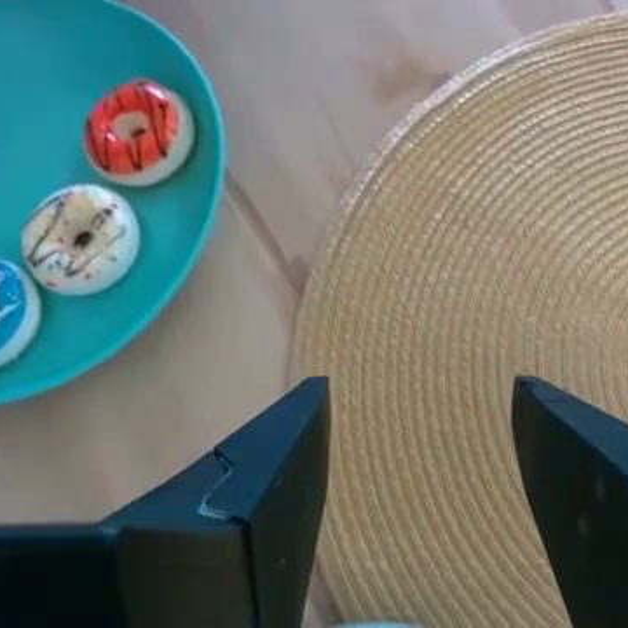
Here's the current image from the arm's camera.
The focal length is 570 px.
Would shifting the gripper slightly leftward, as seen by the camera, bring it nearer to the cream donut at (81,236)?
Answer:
Yes
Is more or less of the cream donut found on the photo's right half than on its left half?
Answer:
Less
